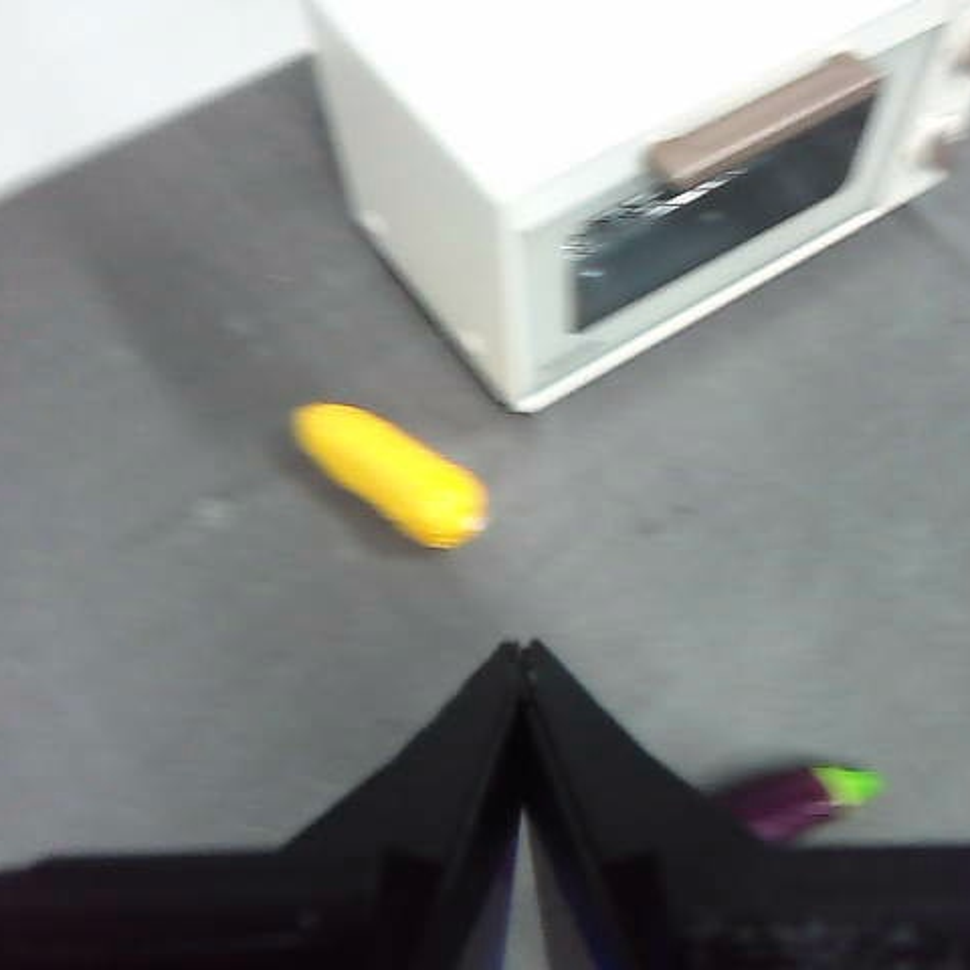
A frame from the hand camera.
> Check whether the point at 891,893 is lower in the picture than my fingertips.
yes
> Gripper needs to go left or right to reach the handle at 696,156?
right
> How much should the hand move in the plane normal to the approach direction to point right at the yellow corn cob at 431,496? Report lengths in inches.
left 2.0 in / down 4.6 in
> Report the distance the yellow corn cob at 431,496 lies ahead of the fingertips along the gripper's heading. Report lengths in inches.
approximately 14.9 in
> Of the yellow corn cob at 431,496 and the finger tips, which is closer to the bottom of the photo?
the finger tips
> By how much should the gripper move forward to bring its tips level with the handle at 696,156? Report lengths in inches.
approximately 13.9 in
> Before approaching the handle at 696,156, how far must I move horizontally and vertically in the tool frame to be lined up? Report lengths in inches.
right 3.2 in / up 2.6 in
